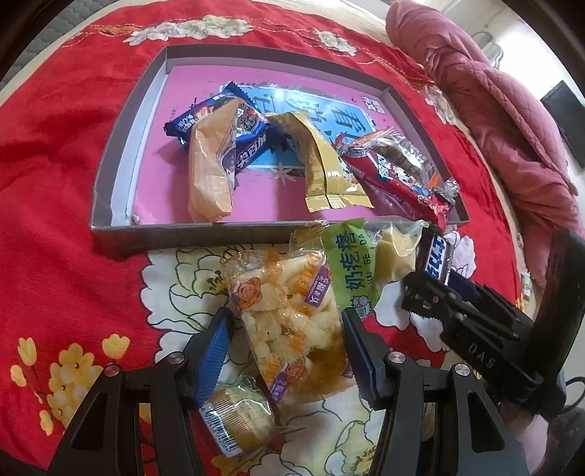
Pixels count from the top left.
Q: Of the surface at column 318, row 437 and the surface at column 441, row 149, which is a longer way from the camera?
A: the surface at column 441, row 149
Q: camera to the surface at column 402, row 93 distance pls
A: 30.6 centimeters
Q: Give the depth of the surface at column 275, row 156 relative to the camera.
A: 16.7 centimeters
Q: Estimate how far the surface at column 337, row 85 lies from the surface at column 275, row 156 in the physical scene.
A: 17.8 centimeters
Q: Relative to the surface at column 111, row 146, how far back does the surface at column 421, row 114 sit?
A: 20.4 centimeters
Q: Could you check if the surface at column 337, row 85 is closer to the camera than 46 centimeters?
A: yes
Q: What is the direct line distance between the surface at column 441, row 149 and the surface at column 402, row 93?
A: 11.8 centimeters
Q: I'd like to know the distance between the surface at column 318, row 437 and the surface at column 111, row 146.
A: 21.5 centimeters
